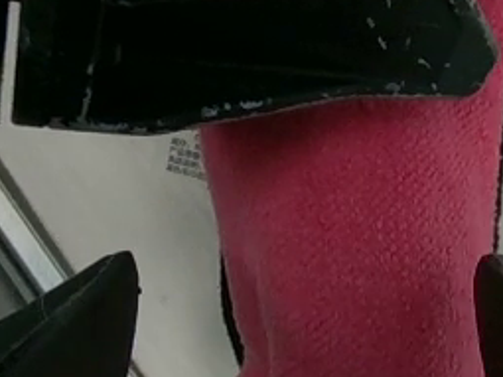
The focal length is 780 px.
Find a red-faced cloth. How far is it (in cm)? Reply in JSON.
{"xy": [359, 208], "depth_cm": 15.3}
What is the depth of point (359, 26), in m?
0.130
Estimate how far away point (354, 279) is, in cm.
15.3
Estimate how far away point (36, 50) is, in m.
0.099
